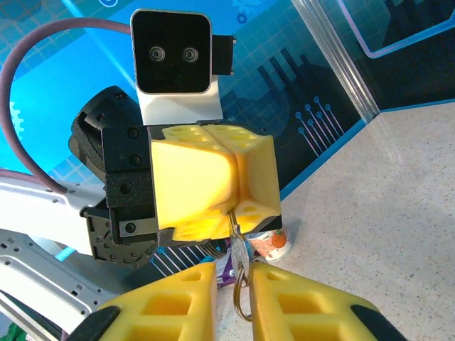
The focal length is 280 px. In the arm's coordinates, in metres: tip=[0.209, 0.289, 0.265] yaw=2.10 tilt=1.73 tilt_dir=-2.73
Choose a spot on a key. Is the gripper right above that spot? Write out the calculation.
Key: at (232, 217)
Going straight down, the gripper lands at: (232, 276)
Gap right in the image ≈ 0.010 m
Gap up in the image ≈ 0.008 m
Image right, in the arm's axes = (cos(yaw), sin(yaw)) = (cos(2.10), sin(2.10)) = (-0.505, 0.863)
Image up, in the arm's axes = (-sin(yaw), cos(yaw)) = (-0.863, -0.505)
Move = gap right × image right + gap up × image up = 0.010 × (-0.505, 0.863) + 0.008 × (-0.863, -0.505) = (-0.012, 0.005) m
Goal = tip + move = (0.209, 0.289) + (-0.012, 0.005) = (0.197, 0.294) m
Length of the move = √((-0.012)² + 0.005²) = 0.013 m
Lined up (within 0.02 m)? 0.013 < 0.02, so yes
